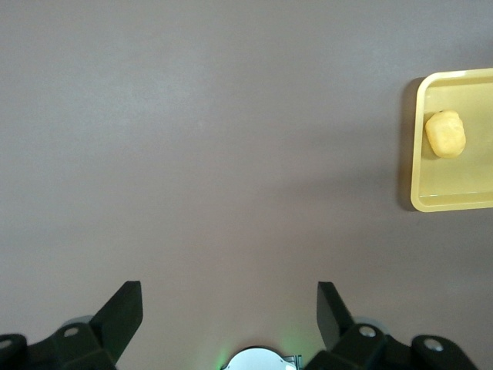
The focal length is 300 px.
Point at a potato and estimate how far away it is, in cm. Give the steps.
Pixel: (445, 132)
Opposite edges: (440, 112), (450, 157)
Size in pixels = √((450 - 440)² + (157 - 112)²) = 46 px
Actual size ≈ 8.5 cm
Distance from the camera = focal length · actual size / size in pixels = 300 · 8.5 / 46 = 55.4 cm
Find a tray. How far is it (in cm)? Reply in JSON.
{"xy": [463, 181], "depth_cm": 59.2}
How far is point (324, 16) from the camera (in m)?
0.523
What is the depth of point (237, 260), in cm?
63.3
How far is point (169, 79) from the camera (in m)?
0.549
